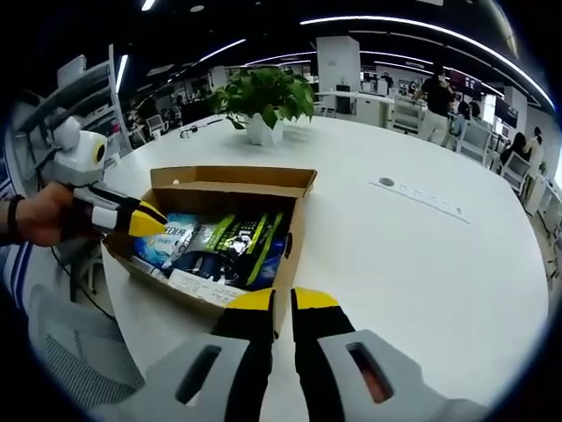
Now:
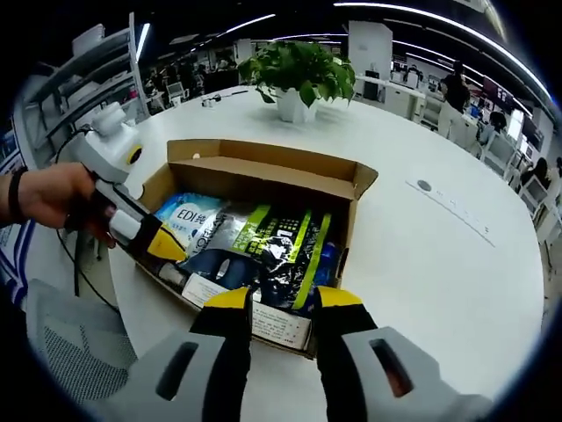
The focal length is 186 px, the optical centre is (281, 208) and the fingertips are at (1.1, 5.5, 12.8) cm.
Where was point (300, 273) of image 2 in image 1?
[255, 260]
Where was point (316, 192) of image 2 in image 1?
[268, 195]
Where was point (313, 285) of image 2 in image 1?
[264, 268]
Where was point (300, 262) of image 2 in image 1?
[256, 252]
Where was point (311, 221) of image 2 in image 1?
[266, 221]
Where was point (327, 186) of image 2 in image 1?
[280, 191]
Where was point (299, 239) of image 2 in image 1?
[255, 235]
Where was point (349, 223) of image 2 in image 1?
[293, 216]
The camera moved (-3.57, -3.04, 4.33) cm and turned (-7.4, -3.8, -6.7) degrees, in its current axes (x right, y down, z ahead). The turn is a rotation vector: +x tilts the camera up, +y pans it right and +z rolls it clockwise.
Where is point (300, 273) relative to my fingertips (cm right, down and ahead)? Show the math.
In image 1: (255, 260)
Lens distortion: small
Corrected for the turn = (255, 260) rotated by (7.4, 3.8, 6.7) degrees = (264, 232)
Shift in y = 232 - 273 = -41 px
Pixels from centre = 232 - 208 = 24 px
Depth = (focal length · move down - pixels from centre · move ahead) / shift = (186 · (-3.04) - 24 · 4.33) / (-41) = (-565.44 - 103.92) / (-41) = -669.36 / (-41) = 16.3 cm
Right of the camera ≈ 1.7 cm
Down from the camera ≈ 6.0 cm
From the fingertips = (right, down, depth) - fingertips = (1.7, 6.0, 16.3) - (1.1, 5.5, 12.8) = (0.6, 0.5, 3.5) cm
Would closing now pinch that exact spot? no
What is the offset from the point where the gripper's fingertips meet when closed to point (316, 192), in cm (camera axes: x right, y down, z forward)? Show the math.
In image 1: (268, 195)
Lens distortion: small
Corrected for the turn = (268, 195) rotated by (7.4, 3.8, 6.7) degrees = (283, 170)
Shift in x = 283 - 316 = -33 px
Pixels from centre = 283 - 281 = 2 px
Depth = (focal length · move right - pixels from centre · move ahead) / shift = (186 · (-3.57) - 2 · 4.33) / (-33) = (-664.02 - 8.66) / (-33) = -672.68 / (-33) = 20.4 cm
Right of the camera = (x - centre x) · depth / focal length = (316 - 281) · 20.4 / 186 = 3.8 cm
Down from the camera = (y - centre y) · depth / focal length = (192 - 208) · 20.4 / 186 = -1.8 cm
From the fingertips = (right, down, depth) - fingertips = (3.8, -1.8, 20.4) - (1.1, 5.5, 12.8) = (2.7, -7.3, 7.6) cm
Would closing now pinch that exact spot? no
